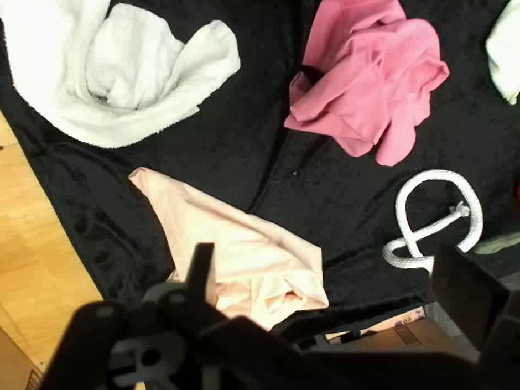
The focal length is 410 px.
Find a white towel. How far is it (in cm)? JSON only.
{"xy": [110, 78], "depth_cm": 44.0}
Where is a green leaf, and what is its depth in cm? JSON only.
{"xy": [503, 241], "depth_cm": 66.1}
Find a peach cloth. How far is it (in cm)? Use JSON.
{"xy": [267, 263], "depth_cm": 56.1}
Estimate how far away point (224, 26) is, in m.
0.463
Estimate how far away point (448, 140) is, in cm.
58.5
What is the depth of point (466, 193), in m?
0.591
